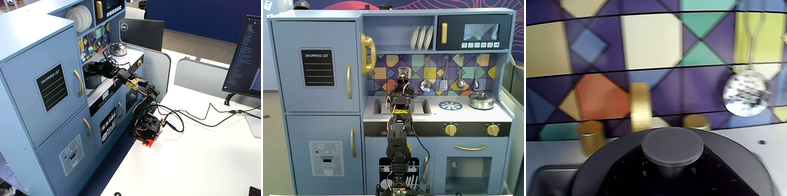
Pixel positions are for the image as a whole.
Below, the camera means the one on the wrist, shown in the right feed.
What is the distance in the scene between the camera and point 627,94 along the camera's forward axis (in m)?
0.313
